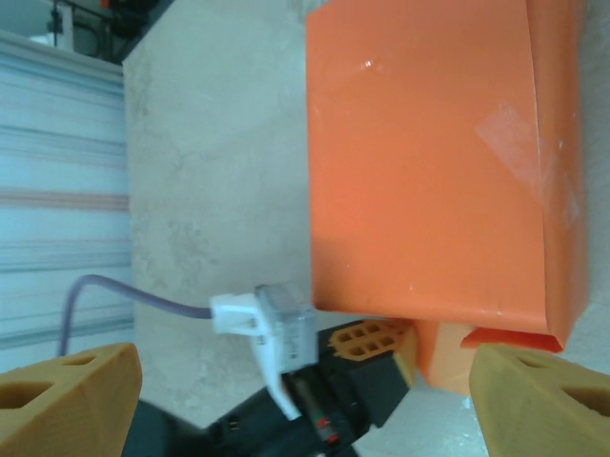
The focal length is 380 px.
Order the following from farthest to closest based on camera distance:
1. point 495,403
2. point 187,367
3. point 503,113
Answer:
point 187,367 > point 503,113 > point 495,403

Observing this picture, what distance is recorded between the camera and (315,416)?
0.708 ft

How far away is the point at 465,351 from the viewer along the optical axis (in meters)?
0.25

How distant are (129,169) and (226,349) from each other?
41.0 cm

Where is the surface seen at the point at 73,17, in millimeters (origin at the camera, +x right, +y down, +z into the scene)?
(-1505, -1373, 2446)

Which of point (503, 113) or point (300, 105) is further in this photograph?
point (300, 105)

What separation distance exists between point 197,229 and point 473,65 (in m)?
0.41

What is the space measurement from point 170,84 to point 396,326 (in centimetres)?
50.2

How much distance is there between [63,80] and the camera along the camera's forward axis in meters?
0.67

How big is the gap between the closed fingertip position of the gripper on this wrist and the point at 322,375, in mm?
157

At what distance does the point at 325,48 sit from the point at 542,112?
146mm

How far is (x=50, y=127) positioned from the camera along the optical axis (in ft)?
2.12

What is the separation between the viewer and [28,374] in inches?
2.94

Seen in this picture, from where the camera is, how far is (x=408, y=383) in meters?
0.26

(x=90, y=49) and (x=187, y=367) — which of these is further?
(x=90, y=49)

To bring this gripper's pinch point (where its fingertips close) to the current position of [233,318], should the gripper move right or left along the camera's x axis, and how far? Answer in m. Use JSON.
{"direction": "left", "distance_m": 0.043}

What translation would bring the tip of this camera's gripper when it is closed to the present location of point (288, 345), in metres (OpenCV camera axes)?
(-0.009, 0.032, 0.114)

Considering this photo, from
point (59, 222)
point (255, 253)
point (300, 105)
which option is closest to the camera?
point (300, 105)

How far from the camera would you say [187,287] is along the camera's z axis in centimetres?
53.3

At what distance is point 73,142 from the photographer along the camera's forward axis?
669 millimetres

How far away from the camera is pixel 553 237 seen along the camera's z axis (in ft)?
0.53

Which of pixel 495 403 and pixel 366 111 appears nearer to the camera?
pixel 495 403

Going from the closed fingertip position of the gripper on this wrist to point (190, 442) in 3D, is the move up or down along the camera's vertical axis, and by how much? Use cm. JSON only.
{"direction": "down", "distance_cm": 7.8}

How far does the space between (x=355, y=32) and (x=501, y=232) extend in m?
0.15

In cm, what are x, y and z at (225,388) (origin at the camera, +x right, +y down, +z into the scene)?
(-9.6, 20.3, 46.5)

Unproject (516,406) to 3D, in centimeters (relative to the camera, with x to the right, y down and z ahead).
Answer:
(4.3, 3.7, 7.6)

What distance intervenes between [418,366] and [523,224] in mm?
152
